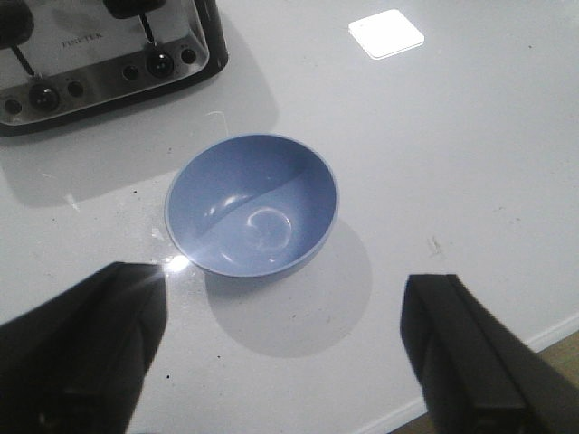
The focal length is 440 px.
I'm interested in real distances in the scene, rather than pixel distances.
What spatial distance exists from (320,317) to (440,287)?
0.822ft

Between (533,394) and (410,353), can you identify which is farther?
(410,353)

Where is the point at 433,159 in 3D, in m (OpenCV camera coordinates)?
(0.136, -0.035, 0.420)

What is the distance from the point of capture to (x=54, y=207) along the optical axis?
41.6 centimetres

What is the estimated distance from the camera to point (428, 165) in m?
0.42

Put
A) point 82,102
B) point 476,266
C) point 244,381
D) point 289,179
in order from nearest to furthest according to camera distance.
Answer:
point 244,381
point 476,266
point 289,179
point 82,102

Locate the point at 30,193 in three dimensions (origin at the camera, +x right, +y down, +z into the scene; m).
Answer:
(-0.248, -0.003, 0.427)

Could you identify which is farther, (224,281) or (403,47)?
(403,47)

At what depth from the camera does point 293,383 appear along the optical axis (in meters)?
0.32

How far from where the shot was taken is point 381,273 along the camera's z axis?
35.8 centimetres

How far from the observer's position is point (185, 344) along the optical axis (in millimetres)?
335

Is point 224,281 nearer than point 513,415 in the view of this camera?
No

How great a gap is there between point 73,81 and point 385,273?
34.4 cm

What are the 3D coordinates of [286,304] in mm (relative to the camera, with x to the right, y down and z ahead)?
(-3, 84, 348)

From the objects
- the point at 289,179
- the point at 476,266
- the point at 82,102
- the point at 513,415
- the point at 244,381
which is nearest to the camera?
the point at 513,415

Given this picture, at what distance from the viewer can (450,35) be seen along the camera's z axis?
523 millimetres

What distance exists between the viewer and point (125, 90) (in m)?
0.45

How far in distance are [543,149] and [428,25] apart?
21.3 centimetres

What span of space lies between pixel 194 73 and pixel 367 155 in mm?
203

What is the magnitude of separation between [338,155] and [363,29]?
20.2 centimetres

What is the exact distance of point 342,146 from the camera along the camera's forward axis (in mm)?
437

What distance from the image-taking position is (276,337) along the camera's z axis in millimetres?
334

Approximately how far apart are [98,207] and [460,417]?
39.6 cm
